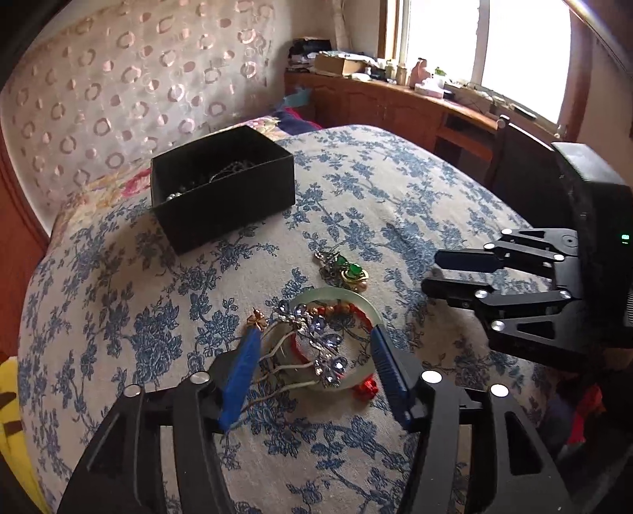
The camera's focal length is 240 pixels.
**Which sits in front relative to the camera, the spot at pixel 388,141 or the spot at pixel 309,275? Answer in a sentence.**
Between the spot at pixel 388,141 and the spot at pixel 309,275, the lens is nearest to the spot at pixel 309,275.

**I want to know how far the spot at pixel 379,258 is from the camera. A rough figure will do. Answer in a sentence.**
The scene depth at the spot at pixel 379,258 is 8 inches.

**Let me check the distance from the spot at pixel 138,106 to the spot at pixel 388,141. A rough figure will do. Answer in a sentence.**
The Euclidean distance from the spot at pixel 138,106 to the spot at pixel 388,141 measures 76 inches.

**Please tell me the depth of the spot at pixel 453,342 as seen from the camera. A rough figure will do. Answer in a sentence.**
The spot at pixel 453,342 has a depth from the camera of 6 inches.

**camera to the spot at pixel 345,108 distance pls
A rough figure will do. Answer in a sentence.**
Measured from the camera, the spot at pixel 345,108 is 56 inches away.

